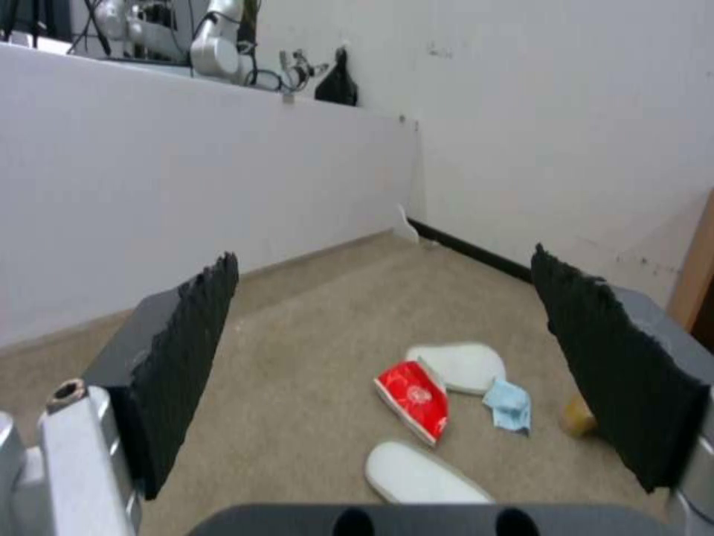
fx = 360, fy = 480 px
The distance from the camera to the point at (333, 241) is 1.4m.
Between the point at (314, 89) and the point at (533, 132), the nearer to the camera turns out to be the point at (533, 132).
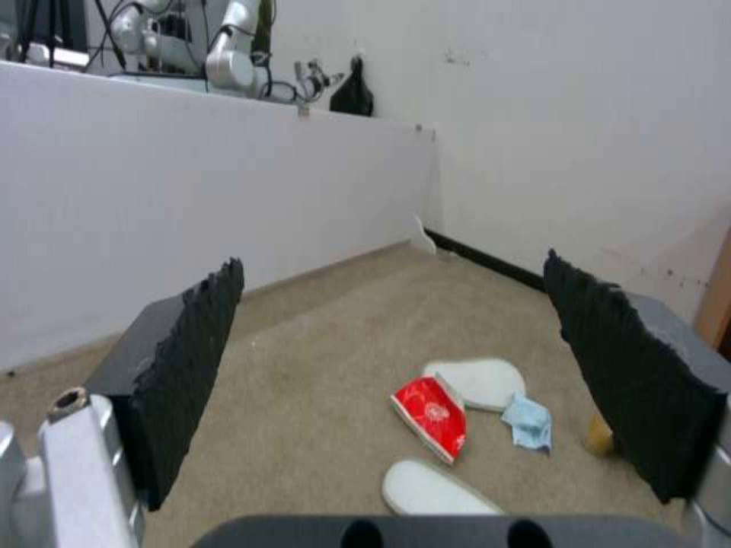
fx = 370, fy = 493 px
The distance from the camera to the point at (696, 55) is 1.2m.
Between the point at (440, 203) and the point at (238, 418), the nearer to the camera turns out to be the point at (238, 418).
